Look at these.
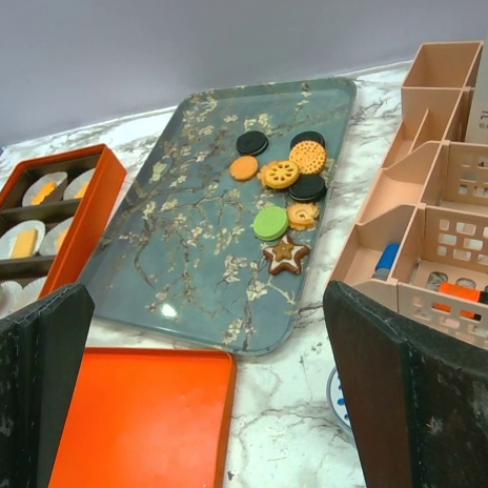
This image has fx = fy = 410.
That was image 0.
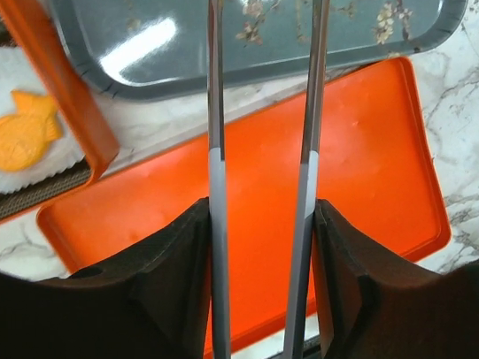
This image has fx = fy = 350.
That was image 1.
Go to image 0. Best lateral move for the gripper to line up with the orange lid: left.
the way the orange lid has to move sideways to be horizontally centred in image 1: left.
